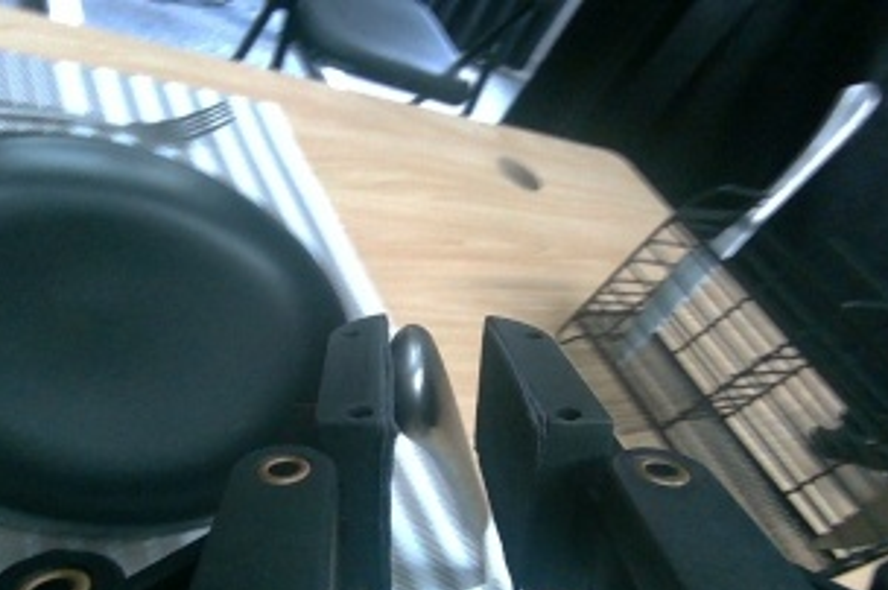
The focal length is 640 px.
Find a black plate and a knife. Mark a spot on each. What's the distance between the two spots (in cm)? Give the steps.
Black plate: at (65, 313), depth: about 27.1 cm
Knife: at (857, 103), depth: about 38.6 cm
Offset in the image plane: about 45.0 cm
Depth offset = 38.6 - 27.1 = 11.5 cm
Distance = sqrt(offset in the image plane^2 + depth offset^2) = sqrt(45.0^2 + 11.5^2) = 46.4 cm
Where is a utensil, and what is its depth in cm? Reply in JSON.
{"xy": [176, 129], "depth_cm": 39.4}
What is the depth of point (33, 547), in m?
0.214
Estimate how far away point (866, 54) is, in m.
1.233
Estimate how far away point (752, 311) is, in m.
0.642
